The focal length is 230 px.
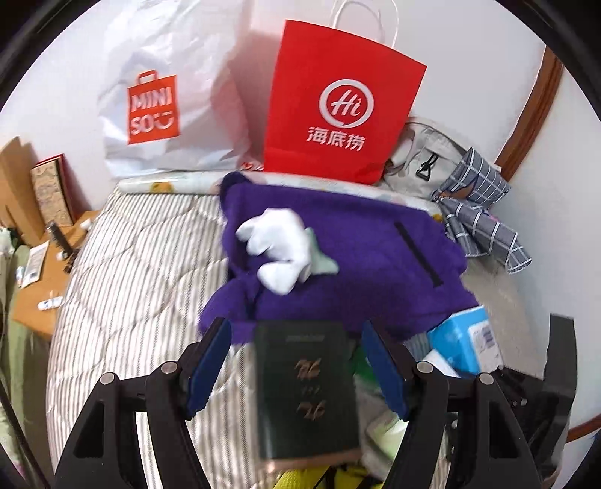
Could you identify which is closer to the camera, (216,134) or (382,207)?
(216,134)

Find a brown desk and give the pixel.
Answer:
(34, 316)

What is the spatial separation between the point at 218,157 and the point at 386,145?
0.286m

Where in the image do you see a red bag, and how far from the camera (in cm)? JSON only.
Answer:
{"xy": [338, 105], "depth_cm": 29.1}

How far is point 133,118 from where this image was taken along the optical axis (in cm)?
21.4

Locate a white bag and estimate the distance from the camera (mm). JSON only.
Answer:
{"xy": [165, 94], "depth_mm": 199}

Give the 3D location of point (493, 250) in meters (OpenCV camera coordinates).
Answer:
(0.364, -0.021, 0.313)

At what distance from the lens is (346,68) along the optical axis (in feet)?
0.786

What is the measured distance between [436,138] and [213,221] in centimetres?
43.4

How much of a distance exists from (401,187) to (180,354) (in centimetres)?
48.3

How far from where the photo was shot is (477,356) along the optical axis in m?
0.194

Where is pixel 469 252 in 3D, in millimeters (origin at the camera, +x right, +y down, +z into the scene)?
(327, -18, 348)

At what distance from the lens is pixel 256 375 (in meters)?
0.155

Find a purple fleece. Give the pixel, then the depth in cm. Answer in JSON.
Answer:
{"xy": [357, 256], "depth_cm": 31.7}

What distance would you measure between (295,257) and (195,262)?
13.5cm

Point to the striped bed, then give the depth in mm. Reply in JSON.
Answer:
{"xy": [124, 271], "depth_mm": 233}

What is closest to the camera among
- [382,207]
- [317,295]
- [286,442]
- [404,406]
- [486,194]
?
[404,406]

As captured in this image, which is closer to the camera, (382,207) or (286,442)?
(286,442)

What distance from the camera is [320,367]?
163 millimetres

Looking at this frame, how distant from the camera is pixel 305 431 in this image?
0.430 ft

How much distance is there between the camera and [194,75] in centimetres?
19.2

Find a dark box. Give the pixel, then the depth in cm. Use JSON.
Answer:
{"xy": [306, 388], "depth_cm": 15.1}

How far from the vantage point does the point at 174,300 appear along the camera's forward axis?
0.232 m
